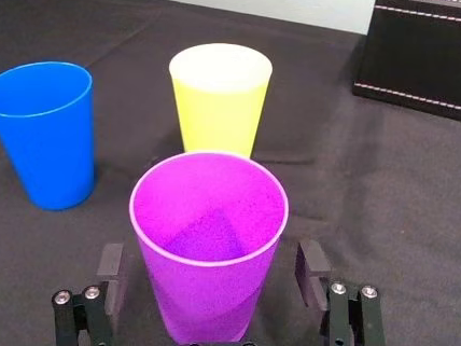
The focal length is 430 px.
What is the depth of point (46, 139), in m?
0.237
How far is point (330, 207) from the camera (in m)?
0.280
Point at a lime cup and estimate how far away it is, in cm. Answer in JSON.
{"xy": [220, 98], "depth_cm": 24.3}
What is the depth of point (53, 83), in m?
0.283
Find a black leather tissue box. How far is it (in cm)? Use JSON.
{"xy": [449, 60], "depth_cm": 33.8}
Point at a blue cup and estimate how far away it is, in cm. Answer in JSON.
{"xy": [42, 133], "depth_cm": 23.3}
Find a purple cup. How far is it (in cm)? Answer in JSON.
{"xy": [209, 244], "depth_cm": 22.1}
